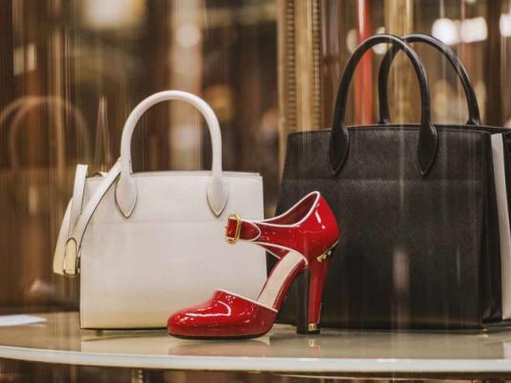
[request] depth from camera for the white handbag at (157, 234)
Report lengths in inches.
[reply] 64.6 in.
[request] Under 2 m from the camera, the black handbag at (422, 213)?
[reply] Yes.
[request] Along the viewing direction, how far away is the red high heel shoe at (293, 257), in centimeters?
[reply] 160.3 cm.
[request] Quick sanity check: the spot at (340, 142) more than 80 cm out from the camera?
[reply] Yes.
